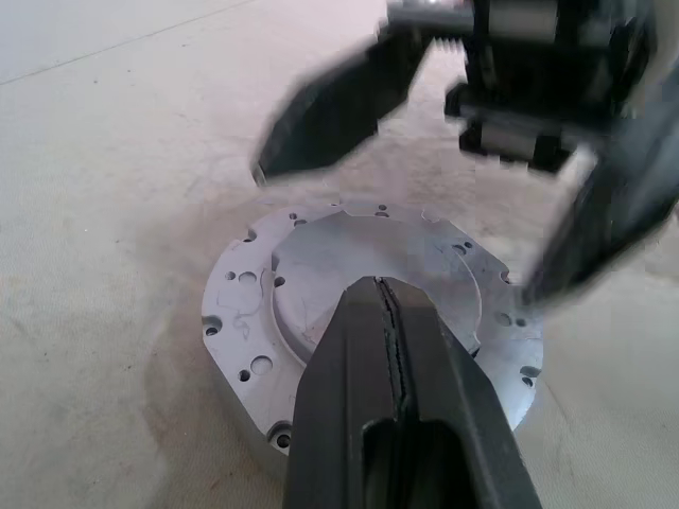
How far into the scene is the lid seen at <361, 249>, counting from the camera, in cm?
About 12.6 centimeters.
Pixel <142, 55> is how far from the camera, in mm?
I'd estimate 275 millimeters.
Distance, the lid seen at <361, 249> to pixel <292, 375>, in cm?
Just about 4.5 centimeters.
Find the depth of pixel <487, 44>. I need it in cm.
The camera is 12.1 centimeters from pixel <487, 44>.
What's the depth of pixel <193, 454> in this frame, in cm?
The depth is 11.0 centimeters.
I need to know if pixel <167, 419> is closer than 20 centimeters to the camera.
Yep.
